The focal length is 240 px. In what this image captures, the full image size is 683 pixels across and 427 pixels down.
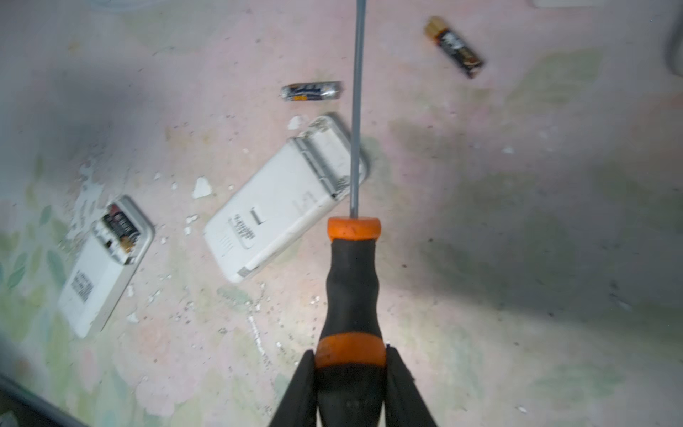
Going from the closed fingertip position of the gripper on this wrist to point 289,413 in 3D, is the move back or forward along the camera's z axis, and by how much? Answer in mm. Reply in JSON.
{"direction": "back", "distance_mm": 35}

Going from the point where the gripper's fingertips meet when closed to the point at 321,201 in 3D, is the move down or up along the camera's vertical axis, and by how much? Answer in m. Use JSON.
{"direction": "up", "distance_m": 0.064}

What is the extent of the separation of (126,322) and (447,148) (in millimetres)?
327

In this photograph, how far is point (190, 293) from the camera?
216 millimetres

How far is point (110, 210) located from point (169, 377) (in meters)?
0.156

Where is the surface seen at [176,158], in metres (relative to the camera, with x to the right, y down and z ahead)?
(-0.156, -0.056, 0.221)

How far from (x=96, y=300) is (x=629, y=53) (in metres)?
0.434

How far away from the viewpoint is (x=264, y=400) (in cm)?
19.4

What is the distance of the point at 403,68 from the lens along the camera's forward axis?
0.164 meters

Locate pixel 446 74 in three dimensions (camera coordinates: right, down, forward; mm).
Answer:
(65, -91, 157)

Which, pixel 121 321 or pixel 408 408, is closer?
pixel 408 408

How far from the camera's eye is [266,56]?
0.639 ft

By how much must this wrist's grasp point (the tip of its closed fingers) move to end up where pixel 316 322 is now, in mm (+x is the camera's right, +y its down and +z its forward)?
(-22, 19, 87)

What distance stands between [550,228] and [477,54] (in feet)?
0.358

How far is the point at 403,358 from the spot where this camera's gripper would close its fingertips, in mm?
88

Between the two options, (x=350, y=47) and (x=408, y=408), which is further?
(x=350, y=47)

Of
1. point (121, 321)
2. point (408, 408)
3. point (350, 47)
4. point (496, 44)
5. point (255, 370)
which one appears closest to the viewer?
point (408, 408)

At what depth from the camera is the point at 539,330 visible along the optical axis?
0.143m

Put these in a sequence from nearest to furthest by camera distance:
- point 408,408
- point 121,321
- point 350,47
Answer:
point 408,408 → point 350,47 → point 121,321

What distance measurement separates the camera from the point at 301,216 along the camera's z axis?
0.167m

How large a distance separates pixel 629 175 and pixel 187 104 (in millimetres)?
320

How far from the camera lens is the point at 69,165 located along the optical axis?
0.866 feet

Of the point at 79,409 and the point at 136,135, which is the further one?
the point at 79,409

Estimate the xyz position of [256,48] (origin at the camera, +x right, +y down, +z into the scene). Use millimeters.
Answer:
(-75, -134, 197)

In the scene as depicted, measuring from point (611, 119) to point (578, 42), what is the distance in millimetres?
45

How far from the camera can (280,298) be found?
0.624 ft

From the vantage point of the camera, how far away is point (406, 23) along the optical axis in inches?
6.47
